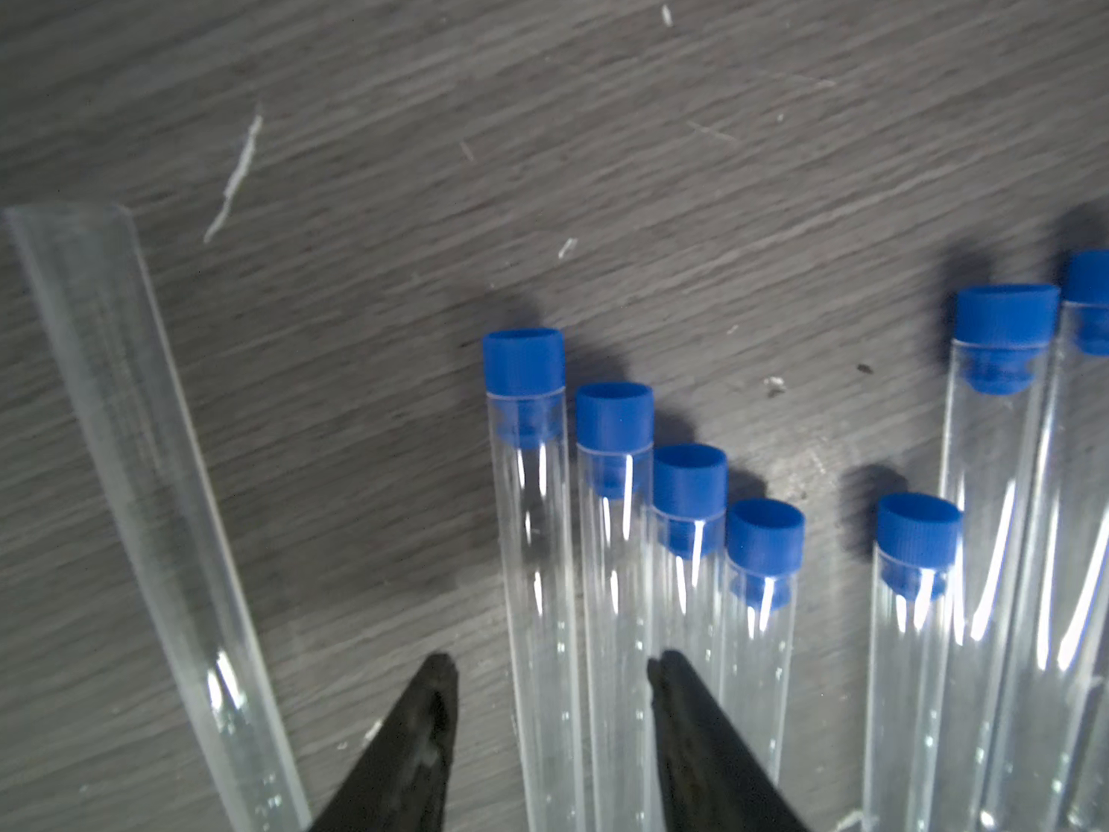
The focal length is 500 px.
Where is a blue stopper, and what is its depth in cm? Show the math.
Position in the image: (522, 361)
Endpoints: (522, 330), (529, 448)
Apparent span = √((529 - 522)² + (448 - 330)²) = 118 px
True span ≈ 2.3 cm
Distance from the camera = focal length × true span / apparent span = 500 × 2.3 / 118 = 9.7 cm
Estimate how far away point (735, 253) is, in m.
0.102
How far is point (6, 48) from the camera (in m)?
0.082
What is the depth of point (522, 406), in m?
0.094
